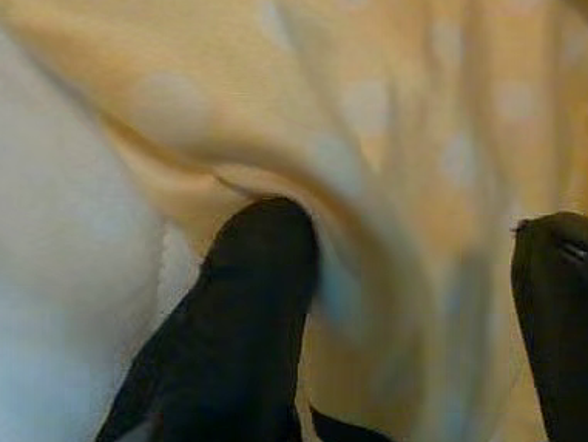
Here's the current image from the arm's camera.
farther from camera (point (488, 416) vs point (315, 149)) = Point (488, 416)
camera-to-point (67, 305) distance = 10.7 cm
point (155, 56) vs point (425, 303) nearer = Point (155, 56)
